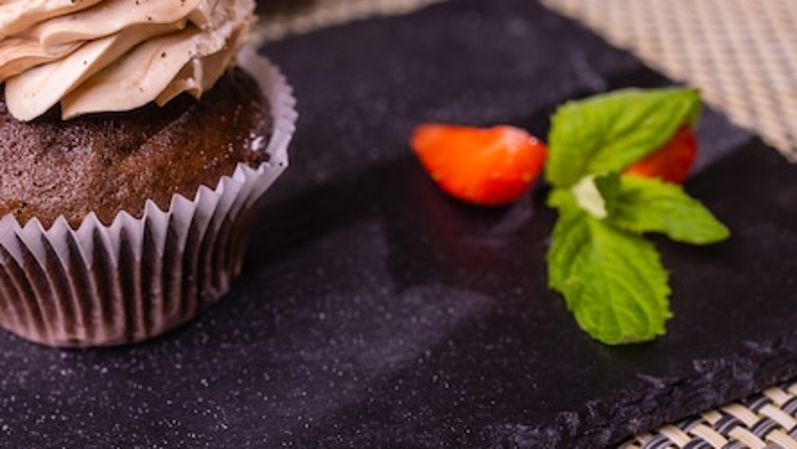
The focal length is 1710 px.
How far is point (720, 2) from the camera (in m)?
0.448
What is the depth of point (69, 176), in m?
0.317
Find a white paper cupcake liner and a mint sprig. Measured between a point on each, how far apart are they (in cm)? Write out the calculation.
White paper cupcake liner: at (106, 255), depth ≈ 32.3 cm
Mint sprig: at (618, 211), depth ≈ 34.1 cm
Offset across the image ≈ 10.1 cm
Depth offset = 34.1 − 32.3 = 1.8 cm
Straight-line distance = √(offset across the image² + depth offset²) = √(10.1² + 1.8²) = 10.3 cm
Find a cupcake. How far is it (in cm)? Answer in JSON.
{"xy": [85, 65], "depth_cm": 30.9}
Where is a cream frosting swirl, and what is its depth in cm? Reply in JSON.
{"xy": [94, 4], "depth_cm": 31.1}
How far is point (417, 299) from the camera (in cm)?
33.1
